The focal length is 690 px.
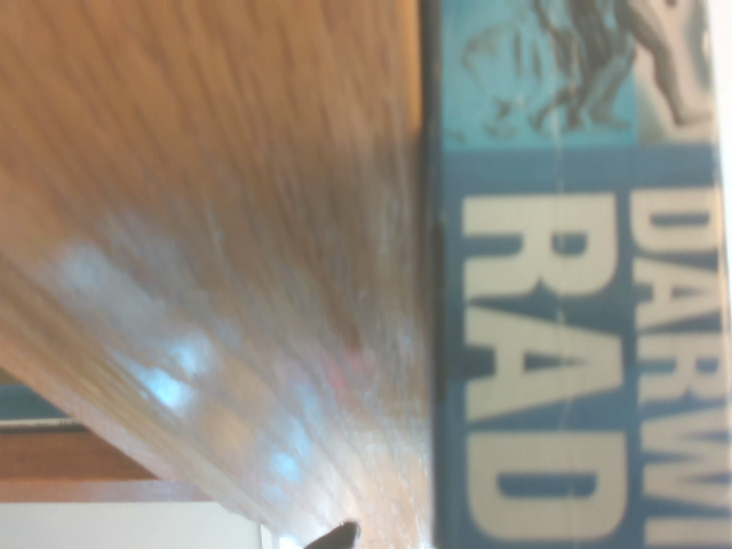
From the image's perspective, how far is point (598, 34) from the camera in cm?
6.7

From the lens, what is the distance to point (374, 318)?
0.106m

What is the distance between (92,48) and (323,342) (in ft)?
0.209

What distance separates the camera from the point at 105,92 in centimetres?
6.6

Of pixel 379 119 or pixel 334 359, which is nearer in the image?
pixel 379 119

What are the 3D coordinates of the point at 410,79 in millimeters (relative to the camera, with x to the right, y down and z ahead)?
(4, -17, 63)

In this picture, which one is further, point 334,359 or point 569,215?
point 334,359

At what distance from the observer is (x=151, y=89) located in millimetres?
65

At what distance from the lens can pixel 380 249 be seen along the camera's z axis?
8.8 cm

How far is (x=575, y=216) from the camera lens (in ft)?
0.220

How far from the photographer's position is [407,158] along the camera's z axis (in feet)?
0.238

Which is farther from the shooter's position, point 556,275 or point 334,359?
point 334,359

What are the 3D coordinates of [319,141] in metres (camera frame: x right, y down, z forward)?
(-0.005, -0.013, 0.071)

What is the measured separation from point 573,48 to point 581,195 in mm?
14

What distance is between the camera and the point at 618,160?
0.067 metres

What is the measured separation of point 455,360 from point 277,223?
0.029 meters

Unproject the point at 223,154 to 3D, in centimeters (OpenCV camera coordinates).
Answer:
(-1.5, -1.2, 7.3)

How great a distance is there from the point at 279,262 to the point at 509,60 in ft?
0.131

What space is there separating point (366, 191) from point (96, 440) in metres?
0.220

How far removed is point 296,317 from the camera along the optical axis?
10.6 centimetres
